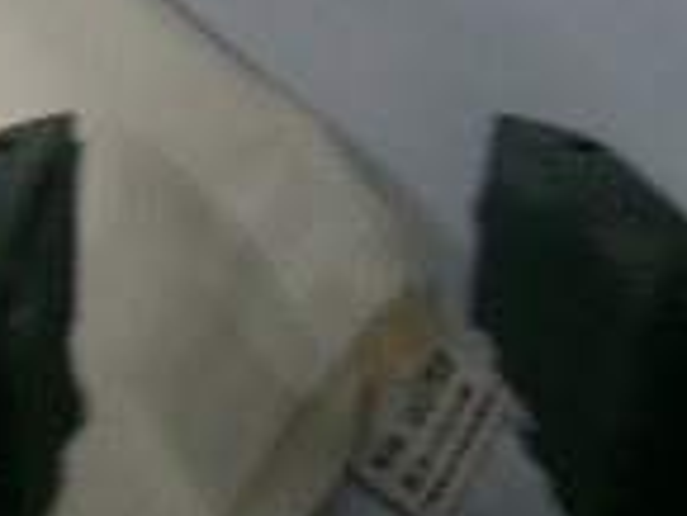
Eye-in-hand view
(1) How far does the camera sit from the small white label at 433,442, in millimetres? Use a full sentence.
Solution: The small white label at 433,442 sits 125 millimetres from the camera.
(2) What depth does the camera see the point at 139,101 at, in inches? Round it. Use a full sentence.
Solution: The distance between the lens and the point at 139,101 is 5 inches.
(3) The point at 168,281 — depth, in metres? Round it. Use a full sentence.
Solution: The estimated depth of the point at 168,281 from the camera is 0.13 metres.
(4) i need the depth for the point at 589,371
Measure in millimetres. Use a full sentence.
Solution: From where the picture was taken, the point at 589,371 is about 80 millimetres away.
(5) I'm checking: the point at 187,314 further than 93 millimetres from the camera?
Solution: Yes
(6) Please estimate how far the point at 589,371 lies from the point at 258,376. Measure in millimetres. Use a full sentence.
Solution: The 3D distance between the point at 589,371 and the point at 258,376 comes to 52 millimetres.
